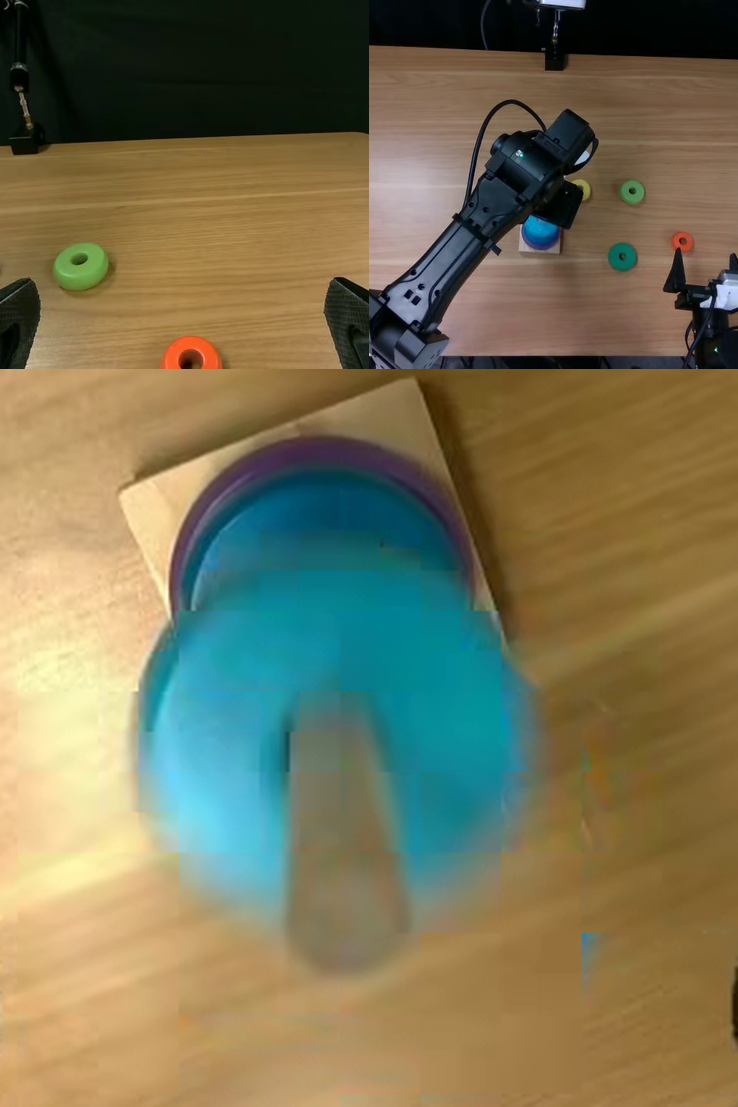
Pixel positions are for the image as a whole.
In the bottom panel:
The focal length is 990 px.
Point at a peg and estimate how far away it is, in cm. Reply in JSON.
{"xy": [348, 867], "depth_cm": 10.8}
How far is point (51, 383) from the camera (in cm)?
26.7
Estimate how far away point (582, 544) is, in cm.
28.6
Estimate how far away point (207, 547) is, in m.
0.222
